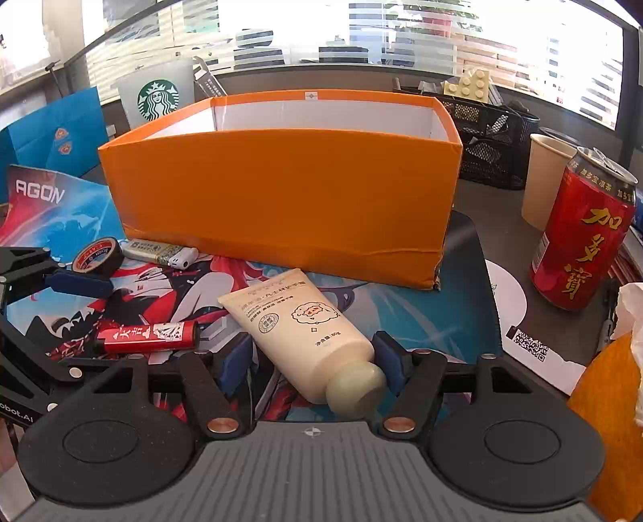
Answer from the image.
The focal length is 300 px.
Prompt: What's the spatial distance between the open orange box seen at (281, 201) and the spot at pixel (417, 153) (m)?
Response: 0.088 metres

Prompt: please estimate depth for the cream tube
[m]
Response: 0.131 metres

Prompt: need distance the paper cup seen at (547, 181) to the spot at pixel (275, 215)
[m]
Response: 0.272 metres

